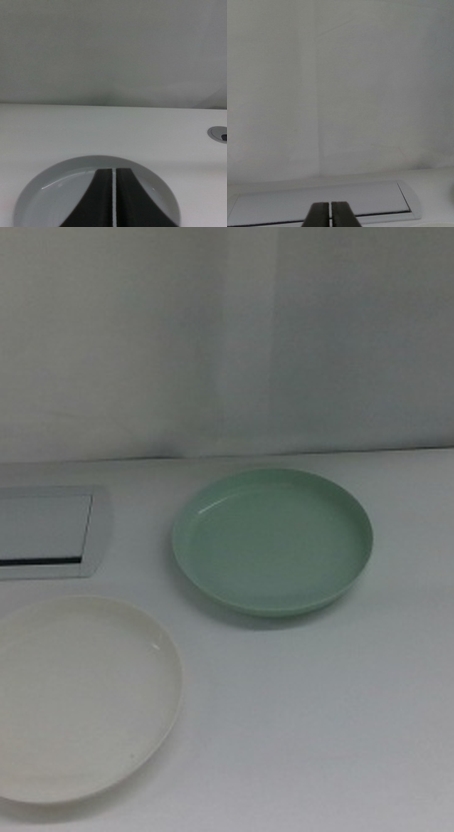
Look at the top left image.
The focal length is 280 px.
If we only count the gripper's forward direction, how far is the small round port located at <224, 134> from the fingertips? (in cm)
37.0 cm.

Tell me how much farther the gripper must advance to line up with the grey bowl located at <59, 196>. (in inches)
7.5 in.

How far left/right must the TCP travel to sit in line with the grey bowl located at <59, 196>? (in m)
0.061 m to the left.

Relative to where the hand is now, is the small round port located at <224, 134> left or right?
Right.

